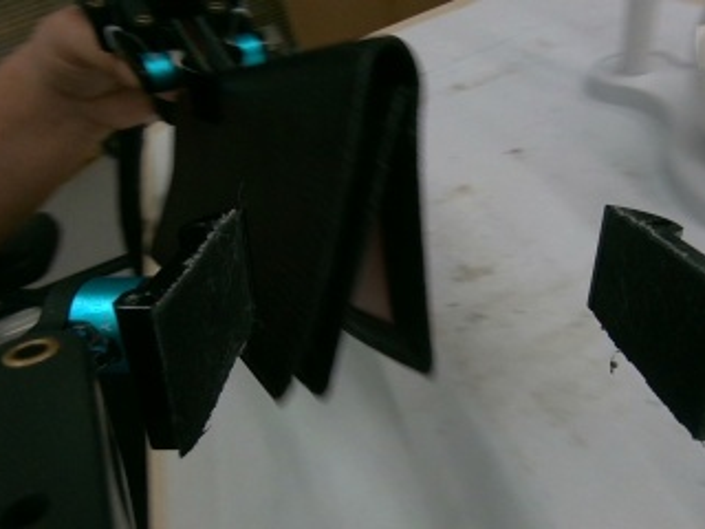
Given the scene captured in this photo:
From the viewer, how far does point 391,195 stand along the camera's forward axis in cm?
13.5

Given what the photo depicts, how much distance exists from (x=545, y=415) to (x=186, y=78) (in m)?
0.201

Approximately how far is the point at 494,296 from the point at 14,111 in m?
0.316

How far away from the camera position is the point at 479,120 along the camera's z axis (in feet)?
1.190

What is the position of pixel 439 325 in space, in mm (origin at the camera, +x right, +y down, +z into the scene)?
(43, 30, 232)

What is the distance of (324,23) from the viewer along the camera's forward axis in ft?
5.964

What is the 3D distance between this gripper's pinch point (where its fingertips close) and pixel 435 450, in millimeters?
101

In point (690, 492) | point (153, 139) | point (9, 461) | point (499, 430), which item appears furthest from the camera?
point (153, 139)

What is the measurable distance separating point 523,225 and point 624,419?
12.3 centimetres

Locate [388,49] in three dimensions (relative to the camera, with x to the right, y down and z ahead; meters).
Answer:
(0.009, -0.055, 0.122)

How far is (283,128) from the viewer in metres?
0.159

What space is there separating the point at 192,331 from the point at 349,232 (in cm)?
6.2

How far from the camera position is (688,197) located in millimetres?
236

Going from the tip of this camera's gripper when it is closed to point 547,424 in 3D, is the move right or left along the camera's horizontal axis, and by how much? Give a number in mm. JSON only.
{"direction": "right", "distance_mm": 59}

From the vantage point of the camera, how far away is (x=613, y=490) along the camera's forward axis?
0.156 meters

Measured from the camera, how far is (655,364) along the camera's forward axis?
9.0cm

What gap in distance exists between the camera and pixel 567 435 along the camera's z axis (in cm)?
17.4

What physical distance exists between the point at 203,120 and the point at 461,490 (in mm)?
183

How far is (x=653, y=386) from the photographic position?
0.297 ft

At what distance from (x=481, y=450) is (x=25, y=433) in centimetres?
16.0

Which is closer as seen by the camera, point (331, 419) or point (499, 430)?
point (499, 430)

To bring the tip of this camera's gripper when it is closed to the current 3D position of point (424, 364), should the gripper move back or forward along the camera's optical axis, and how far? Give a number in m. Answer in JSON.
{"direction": "forward", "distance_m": 0.028}

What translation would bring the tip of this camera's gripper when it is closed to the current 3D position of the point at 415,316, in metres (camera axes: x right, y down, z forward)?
(0.002, 0.006, 0.026)

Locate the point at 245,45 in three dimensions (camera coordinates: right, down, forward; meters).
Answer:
(-0.053, -0.109, 0.241)

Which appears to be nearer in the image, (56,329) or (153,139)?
(56,329)

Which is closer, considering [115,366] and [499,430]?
[115,366]

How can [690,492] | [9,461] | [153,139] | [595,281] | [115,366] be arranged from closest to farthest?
[9,461] < [115,366] < [595,281] < [690,492] < [153,139]
